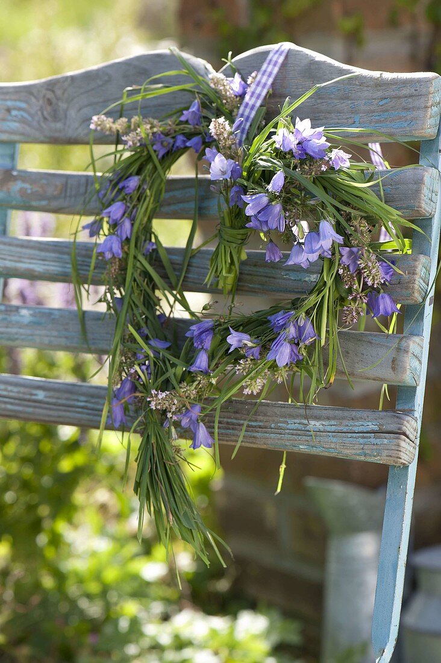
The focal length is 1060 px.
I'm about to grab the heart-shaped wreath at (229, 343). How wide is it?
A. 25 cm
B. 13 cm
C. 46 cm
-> A
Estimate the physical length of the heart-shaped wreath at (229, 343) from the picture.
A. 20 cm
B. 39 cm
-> B
